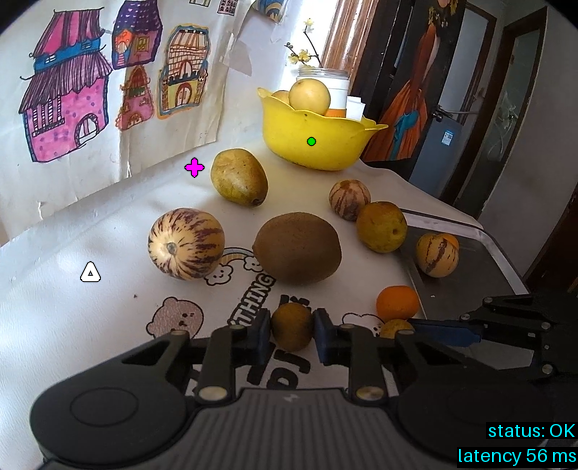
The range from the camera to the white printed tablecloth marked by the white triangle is 0.155 meters.
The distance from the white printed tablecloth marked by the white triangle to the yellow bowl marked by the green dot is 0.310 meters.
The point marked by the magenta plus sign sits 0.315 meters from the camera.
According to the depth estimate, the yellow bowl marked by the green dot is 0.351 meters from the camera.
